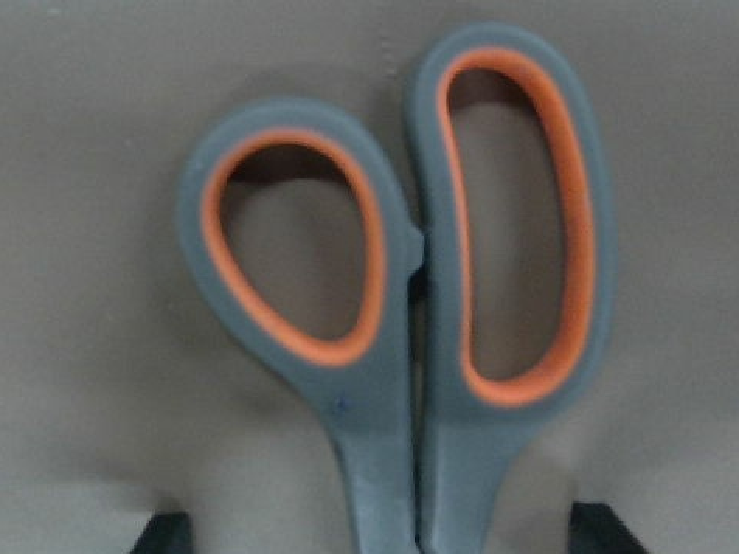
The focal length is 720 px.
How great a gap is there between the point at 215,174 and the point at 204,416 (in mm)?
46

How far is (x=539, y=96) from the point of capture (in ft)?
0.44

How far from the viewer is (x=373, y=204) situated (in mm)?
128

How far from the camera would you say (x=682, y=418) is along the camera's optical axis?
151 mm

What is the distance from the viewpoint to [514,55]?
0.437ft

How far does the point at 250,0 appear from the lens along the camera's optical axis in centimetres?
12.9

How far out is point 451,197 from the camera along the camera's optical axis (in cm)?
13.0

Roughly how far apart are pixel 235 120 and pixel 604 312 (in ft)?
0.26

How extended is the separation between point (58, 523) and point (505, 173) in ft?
0.36

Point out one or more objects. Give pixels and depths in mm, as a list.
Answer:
- handles (385, 491): 135 mm

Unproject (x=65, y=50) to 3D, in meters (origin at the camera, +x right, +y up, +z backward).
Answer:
(-0.054, 0.041, -0.126)

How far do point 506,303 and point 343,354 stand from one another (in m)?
0.04

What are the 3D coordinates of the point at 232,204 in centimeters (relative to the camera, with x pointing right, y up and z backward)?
(-2.6, 1.4, -13.3)

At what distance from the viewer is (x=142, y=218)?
5.16 inches

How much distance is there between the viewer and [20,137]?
0.414 ft
